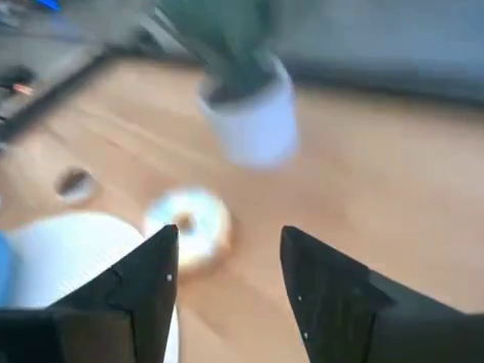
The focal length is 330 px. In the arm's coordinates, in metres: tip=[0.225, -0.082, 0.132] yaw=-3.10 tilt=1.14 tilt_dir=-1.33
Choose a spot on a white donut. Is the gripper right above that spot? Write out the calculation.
White donut: pixel (189, 231)
Where the gripper would land: (313, 361)
Gap right in the picture ≈ -0.079 m
Gap up in the picture ≈ 0.104 m
Picture right, in the arm's axes = (cos(yaw), sin(yaw)) = (cos(-3.10), sin(-3.10)) = (-0.999, -0.042)
Picture up, in the arm's axes = (-sin(yaw), cos(yaw)) = (0.042, -0.999)
Move = gap right * picture right + gap up * picture up = -0.079 * (-0.999, -0.042) + 0.104 * (0.042, -0.999) = (0.083, -0.101) m
Goal = tip + move = (0.225, -0.082) + (0.083, -0.101) = (0.308, -0.183) m
Distance to move = sqrt(0.083^2 + (-0.101)^2) = 0.131 m
Lined up (within 0.02 m)? 0.131 >= 0.02, so no
